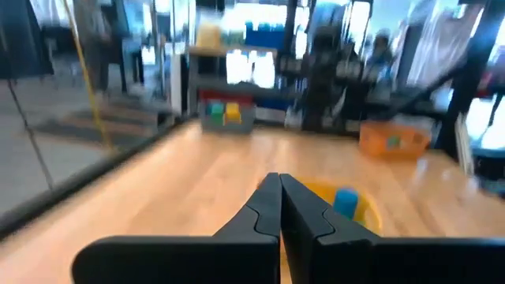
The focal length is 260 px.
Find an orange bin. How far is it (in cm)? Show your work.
Position in the image: (390, 140)
Edges: (360, 138), (428, 143)
Span in pixels = √((428 − 360)² + (143 − 138)²) = 68 px
Physical span ≈ 15.8 cm
Depth = focal length × physical span / span in pixels = 260 × 15.8 / 68 = 60.4 cm
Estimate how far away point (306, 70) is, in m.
0.543
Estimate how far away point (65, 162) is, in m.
2.126
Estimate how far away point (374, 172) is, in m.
0.535
